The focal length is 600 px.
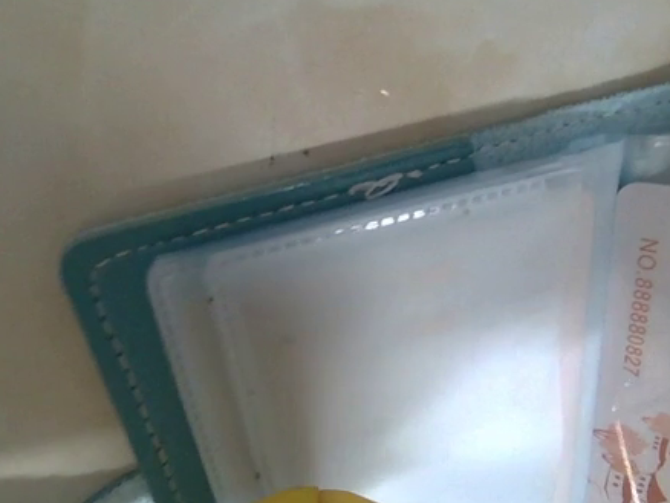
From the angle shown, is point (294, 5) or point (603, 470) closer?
point (294, 5)

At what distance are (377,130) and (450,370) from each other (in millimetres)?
38

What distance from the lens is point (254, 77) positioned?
0.252ft

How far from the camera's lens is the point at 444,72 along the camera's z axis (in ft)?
0.278

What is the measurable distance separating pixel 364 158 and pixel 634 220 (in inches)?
1.67

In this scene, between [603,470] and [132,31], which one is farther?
[603,470]

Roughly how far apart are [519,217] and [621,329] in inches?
1.13

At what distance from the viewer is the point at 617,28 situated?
9.0 cm

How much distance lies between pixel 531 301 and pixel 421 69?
3.9 centimetres

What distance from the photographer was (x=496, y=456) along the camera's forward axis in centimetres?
10.3

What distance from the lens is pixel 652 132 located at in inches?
3.68

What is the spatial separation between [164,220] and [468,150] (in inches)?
1.70

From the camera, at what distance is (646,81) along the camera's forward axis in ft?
0.314

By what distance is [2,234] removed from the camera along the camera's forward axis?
74 millimetres

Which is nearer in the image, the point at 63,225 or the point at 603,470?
the point at 63,225

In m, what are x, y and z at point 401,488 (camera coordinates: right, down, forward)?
(0.011, 0.040, 0.100)

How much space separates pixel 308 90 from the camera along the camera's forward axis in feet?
0.261

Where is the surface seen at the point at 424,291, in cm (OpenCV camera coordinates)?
(1.3, 0.6, 8.8)

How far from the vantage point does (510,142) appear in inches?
3.49

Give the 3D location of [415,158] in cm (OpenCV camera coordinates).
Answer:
(1.1, -1.3, 8.6)

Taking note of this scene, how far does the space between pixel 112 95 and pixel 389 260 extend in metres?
0.042
